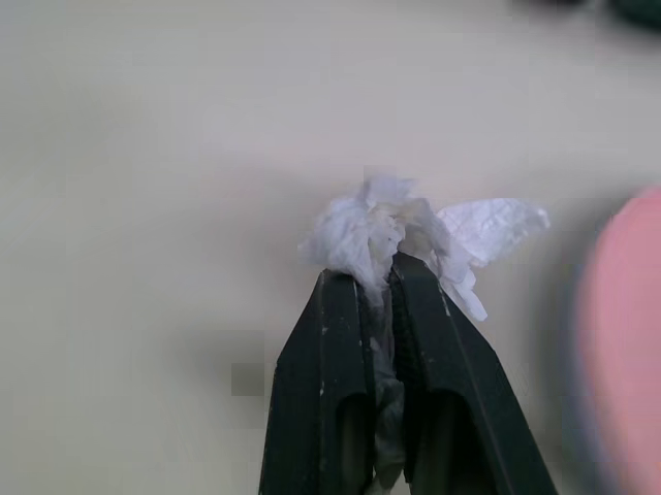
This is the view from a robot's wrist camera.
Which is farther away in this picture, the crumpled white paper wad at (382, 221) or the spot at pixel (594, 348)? spot at pixel (594, 348)
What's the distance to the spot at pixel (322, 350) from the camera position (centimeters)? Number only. 6.1
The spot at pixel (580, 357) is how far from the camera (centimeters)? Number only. 11.1
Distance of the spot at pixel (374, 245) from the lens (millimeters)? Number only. 81
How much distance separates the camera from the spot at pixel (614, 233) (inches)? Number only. 5.1
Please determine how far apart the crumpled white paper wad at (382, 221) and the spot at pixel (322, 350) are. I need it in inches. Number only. 1.4
